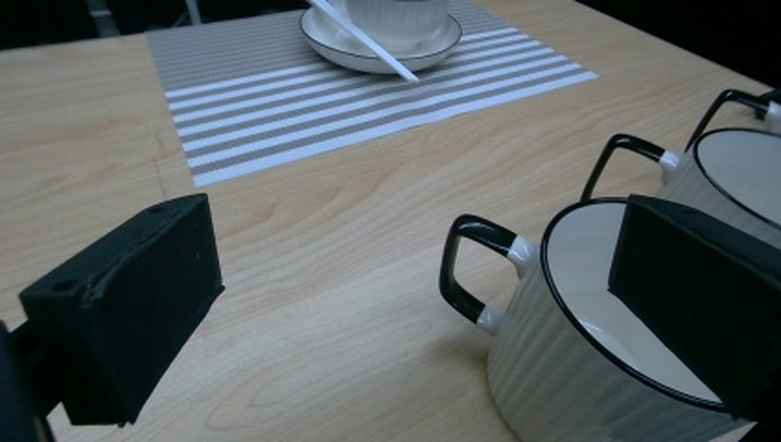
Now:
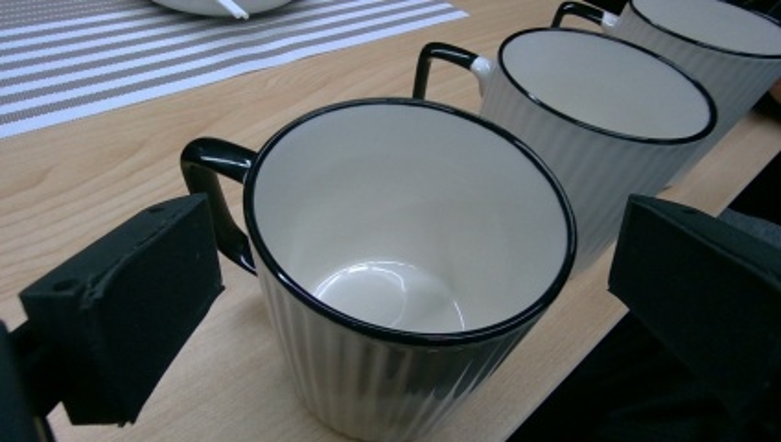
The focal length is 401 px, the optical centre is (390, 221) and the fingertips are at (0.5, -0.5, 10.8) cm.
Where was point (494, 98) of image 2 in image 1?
[680, 187]
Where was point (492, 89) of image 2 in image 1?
[679, 180]
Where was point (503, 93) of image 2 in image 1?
[693, 185]
